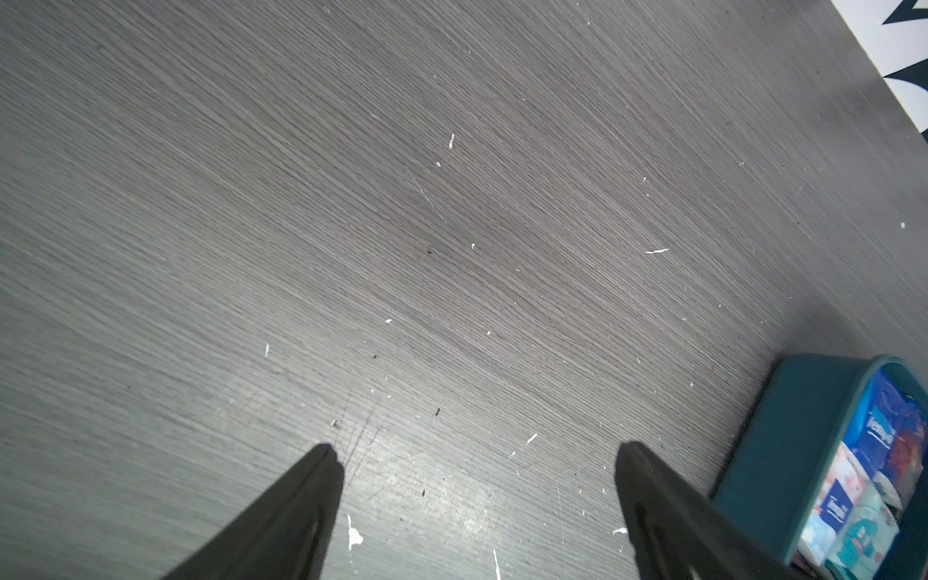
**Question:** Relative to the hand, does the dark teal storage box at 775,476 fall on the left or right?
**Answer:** Right.

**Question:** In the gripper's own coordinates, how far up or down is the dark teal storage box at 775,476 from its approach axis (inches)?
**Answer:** Down: 5.9 in.

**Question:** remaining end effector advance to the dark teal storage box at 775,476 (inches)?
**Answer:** 3.7 in.

